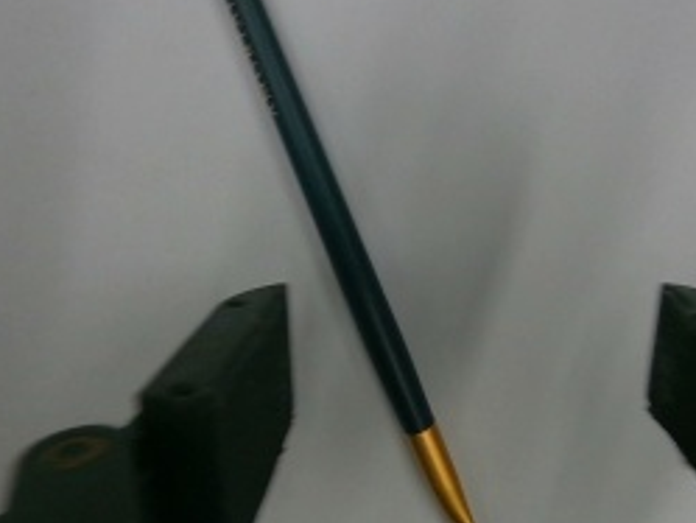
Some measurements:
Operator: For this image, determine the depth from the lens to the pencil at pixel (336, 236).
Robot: It's roughly 11.9 cm from the lens.
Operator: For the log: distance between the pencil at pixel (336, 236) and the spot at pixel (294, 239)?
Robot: Best guess: 0.9 cm.
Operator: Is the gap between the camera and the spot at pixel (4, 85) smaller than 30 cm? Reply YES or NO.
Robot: YES
